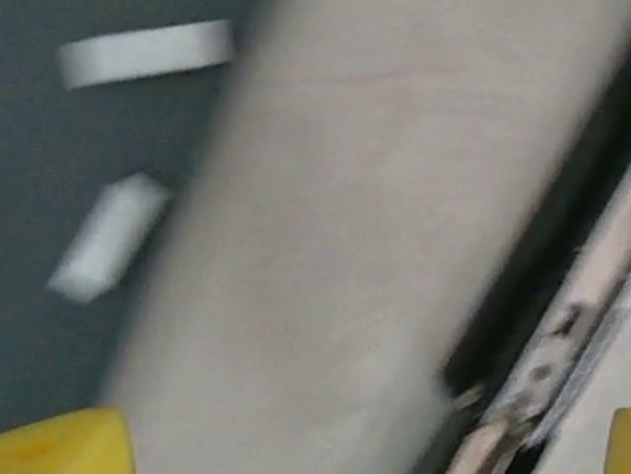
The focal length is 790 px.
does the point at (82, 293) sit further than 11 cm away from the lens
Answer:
Yes
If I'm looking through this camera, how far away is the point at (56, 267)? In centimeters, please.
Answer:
The depth is 22.3 cm.
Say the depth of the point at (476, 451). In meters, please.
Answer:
About 0.214 m.
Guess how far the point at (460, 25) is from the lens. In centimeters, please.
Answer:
22.3 cm.
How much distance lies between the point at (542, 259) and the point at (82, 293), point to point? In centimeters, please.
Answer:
roughly 12.9 cm
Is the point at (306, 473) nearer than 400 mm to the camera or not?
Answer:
Yes
